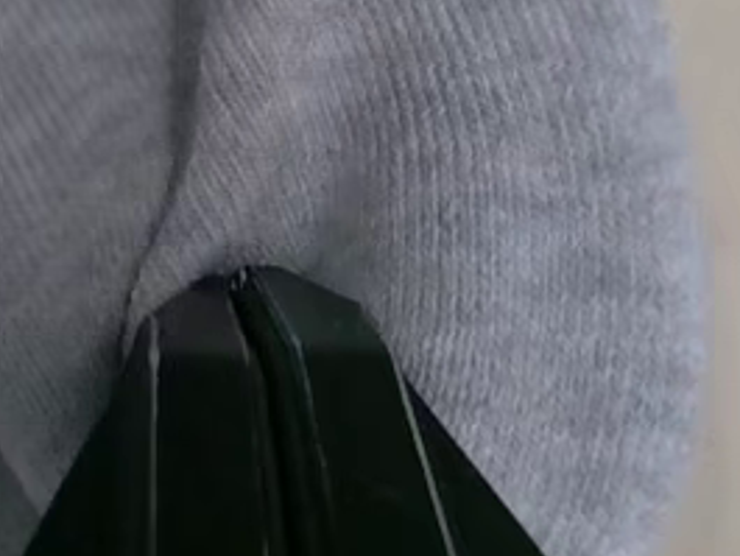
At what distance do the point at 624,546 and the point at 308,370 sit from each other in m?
0.028

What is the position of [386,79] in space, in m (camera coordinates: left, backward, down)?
(-0.001, -0.094, -0.017)

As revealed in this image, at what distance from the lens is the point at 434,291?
95mm

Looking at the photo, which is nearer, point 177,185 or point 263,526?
point 263,526

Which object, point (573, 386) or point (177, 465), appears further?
point (573, 386)

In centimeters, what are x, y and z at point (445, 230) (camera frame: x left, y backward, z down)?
(-0.6, -9.5, -0.4)

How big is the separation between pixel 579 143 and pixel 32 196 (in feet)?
0.149

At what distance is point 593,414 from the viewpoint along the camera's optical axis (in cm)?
9.3

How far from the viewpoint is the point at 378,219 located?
0.095 meters

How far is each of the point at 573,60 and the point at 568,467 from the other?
1.31 inches

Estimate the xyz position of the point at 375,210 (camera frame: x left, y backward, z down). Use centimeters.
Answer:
(0.0, -9.5, -0.6)

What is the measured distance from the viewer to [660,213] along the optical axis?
93 mm

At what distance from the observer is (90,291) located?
0.295 feet

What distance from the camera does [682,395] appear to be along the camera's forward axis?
3.56 inches

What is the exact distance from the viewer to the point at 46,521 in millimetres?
78

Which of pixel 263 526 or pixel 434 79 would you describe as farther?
pixel 434 79

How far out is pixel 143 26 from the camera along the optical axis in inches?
3.67

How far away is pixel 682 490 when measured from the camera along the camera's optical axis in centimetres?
9.5

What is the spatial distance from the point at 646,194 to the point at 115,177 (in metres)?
0.044

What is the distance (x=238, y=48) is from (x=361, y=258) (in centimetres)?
2.1
